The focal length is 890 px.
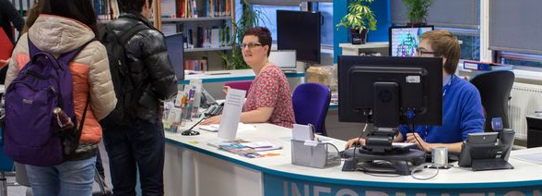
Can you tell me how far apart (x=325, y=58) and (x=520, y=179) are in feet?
20.6

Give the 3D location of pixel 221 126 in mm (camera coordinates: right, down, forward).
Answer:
(-249, 142, 4492)

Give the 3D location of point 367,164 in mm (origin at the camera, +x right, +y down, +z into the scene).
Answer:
(393, 269, 3623)

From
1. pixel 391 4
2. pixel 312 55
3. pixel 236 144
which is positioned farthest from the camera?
pixel 391 4

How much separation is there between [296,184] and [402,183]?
489mm

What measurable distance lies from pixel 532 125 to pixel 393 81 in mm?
2699

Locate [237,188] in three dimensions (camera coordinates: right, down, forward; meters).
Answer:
(-0.16, 0.42, 4.12)

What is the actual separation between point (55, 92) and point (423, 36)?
1680mm

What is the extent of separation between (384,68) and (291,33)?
13.0 ft

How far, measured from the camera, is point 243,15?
1053cm

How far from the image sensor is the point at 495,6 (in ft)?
24.6

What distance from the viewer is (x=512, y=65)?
7598 millimetres

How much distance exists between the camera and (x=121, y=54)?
4105 mm

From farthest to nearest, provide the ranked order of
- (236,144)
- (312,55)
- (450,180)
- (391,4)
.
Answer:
(391,4)
(312,55)
(236,144)
(450,180)

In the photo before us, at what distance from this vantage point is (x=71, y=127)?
3.63 metres

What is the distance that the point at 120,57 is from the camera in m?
4.10

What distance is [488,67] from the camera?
6951 mm

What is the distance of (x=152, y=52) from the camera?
4.13 m

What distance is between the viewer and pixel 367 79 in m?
3.66

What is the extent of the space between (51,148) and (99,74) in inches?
14.6

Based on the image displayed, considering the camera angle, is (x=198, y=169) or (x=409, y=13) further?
(x=409, y=13)

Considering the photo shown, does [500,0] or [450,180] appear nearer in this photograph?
[450,180]
